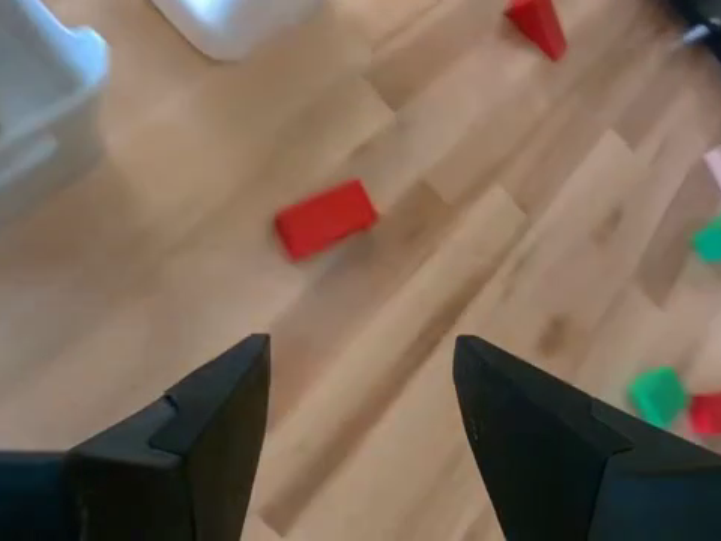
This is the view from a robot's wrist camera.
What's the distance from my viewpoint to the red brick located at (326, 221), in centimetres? 29.7 cm, roughly.
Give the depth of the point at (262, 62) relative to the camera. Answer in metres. Estimated at 0.320 m.
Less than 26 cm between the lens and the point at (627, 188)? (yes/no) no
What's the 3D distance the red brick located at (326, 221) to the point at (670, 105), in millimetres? 401 mm
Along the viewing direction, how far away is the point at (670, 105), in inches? Its depth is about 19.5 in.
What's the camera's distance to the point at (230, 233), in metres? Somewhere near 0.285 m.
